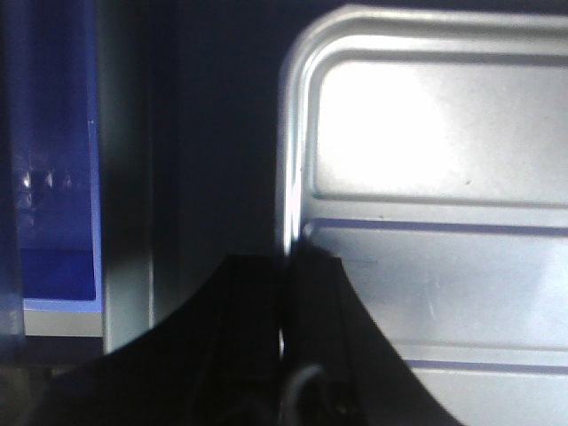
Say the depth of the surface at 123,311. In inches, please. -> about 5.7 inches
Report the depth value at the silver tray at 426,133. In inches, please. -> about 4.6 inches
Say the depth of the surface at 106,337. In inches, please. -> about 5.5 inches
